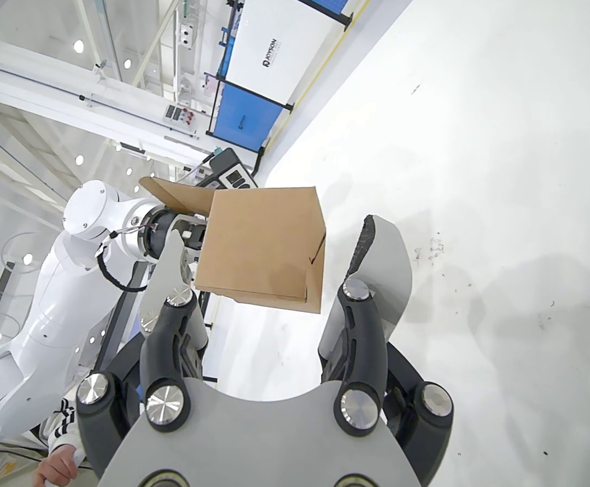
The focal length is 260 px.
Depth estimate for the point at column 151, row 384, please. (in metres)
About 0.061 metres.

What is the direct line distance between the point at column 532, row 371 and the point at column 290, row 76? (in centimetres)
Around 305.5 centimetres, point to point.

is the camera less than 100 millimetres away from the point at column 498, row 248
No

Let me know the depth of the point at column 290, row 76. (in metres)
2.592 metres, roughly.

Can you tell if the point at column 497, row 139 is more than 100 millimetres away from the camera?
Yes

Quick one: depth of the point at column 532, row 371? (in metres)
Approximately 0.119 metres.

